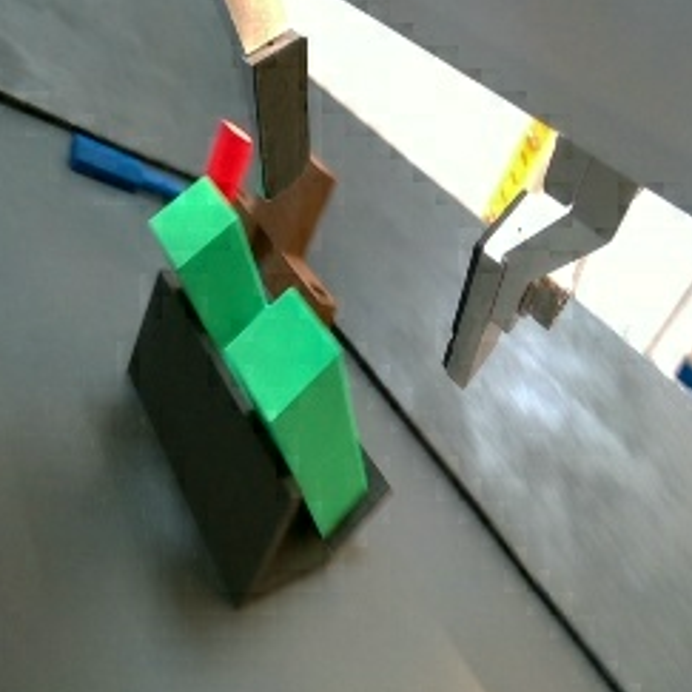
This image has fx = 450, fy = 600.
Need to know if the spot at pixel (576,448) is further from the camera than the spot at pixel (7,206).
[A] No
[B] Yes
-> [B] Yes
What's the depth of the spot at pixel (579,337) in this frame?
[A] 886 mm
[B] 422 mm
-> [B] 422 mm
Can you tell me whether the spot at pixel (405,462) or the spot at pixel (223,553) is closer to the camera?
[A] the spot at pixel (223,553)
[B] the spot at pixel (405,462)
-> [A] the spot at pixel (223,553)
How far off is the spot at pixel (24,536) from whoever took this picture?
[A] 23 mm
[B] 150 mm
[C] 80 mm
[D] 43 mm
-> [B] 150 mm
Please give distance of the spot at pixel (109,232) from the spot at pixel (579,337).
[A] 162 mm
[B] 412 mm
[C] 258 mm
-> [B] 412 mm
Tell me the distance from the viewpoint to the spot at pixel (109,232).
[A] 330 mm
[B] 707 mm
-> [A] 330 mm
